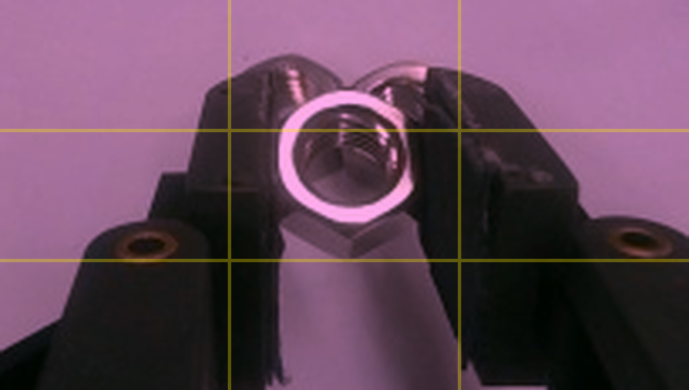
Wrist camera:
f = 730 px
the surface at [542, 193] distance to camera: 76 mm
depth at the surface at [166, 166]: 138 mm
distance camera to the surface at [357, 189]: 124 mm
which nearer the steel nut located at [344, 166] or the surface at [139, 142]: the steel nut located at [344, 166]
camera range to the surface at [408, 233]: 122 mm
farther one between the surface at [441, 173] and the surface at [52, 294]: the surface at [52, 294]
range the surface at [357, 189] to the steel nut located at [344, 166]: 8 mm
